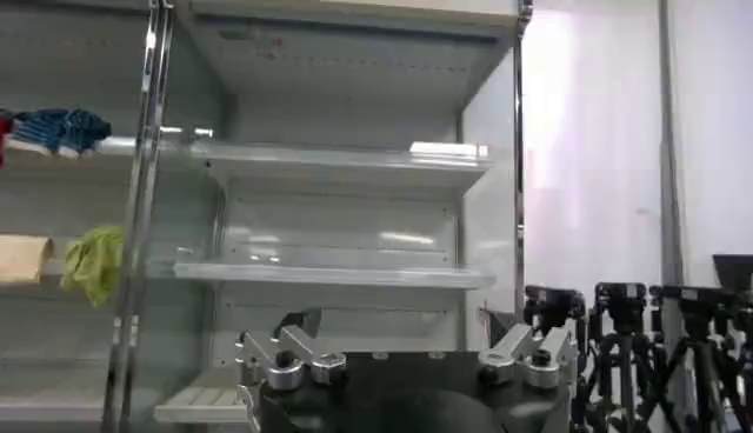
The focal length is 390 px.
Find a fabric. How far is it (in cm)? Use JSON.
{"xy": [95, 252], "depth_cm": 100.7}
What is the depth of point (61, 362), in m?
1.297
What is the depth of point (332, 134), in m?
1.542
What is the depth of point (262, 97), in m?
1.510
